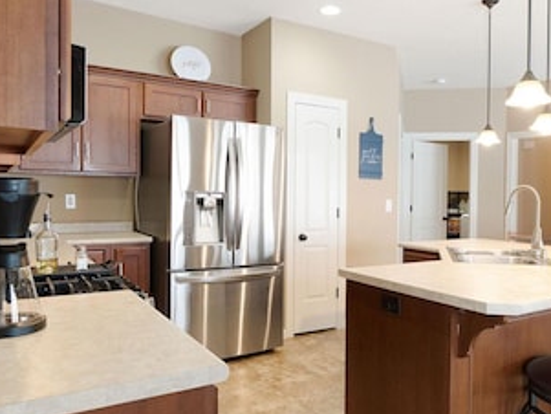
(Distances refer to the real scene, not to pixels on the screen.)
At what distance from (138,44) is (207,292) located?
2.10m

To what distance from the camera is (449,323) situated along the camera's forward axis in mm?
1679

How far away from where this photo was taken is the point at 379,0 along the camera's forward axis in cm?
356

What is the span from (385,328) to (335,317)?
2.47 m

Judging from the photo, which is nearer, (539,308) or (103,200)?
(539,308)

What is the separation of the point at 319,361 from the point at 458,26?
2.98 meters

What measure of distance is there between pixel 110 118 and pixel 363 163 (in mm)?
2182

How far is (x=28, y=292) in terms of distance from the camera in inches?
60.2

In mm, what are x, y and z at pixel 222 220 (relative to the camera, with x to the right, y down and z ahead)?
(-365, 99, 3669)

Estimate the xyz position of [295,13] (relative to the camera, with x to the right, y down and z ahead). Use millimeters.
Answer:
(182, -1546, 3920)

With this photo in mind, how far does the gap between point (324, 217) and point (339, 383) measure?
61.1 inches

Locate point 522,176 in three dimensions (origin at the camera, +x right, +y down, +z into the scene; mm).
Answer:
(3263, -396, 6131)

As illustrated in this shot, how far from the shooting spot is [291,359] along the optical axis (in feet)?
12.1

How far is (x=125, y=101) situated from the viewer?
12.6 feet

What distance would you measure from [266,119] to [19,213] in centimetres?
300

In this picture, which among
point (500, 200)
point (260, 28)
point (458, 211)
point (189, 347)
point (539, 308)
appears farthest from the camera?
point (458, 211)

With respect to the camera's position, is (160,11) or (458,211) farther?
(458,211)

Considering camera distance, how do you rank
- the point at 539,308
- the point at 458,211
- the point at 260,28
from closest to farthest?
the point at 539,308 < the point at 260,28 < the point at 458,211

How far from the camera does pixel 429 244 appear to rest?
3637 mm

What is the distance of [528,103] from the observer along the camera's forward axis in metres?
2.45

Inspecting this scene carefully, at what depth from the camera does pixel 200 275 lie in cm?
357

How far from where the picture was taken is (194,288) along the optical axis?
11.7 feet

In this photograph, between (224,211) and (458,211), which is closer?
(224,211)
